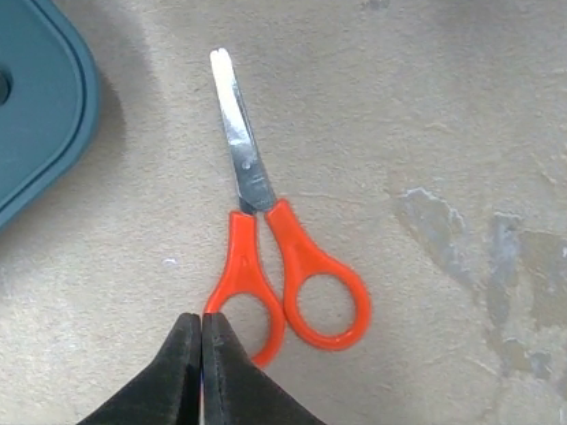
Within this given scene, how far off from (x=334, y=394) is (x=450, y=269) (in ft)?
0.16

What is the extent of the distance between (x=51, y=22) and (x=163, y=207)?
0.188 feet

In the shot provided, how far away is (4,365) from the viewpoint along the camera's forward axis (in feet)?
0.55

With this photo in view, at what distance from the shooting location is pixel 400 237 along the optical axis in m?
0.18

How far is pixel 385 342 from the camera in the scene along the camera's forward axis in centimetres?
17.9

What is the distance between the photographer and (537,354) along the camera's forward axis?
184 mm

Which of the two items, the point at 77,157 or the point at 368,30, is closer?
the point at 77,157

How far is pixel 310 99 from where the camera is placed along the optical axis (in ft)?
0.56

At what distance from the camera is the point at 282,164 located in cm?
17.1

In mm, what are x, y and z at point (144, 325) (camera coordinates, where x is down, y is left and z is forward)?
(34, 41, 171)

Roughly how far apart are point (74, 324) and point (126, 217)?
0.04 meters

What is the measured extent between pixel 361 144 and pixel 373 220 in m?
0.02

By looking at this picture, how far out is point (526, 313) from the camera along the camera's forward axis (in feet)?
0.60

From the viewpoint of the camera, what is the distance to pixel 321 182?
173 mm

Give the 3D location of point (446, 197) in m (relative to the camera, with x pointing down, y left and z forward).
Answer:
(-0.004, -0.046, 0.177)

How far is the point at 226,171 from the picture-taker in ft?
0.56

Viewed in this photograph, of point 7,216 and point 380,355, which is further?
point 380,355

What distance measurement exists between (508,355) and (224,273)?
88 millimetres

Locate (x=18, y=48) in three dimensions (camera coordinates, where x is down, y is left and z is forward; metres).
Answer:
(-0.045, 0.073, 0.160)

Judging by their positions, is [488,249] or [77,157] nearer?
[77,157]

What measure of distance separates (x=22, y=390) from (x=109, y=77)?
0.10 metres
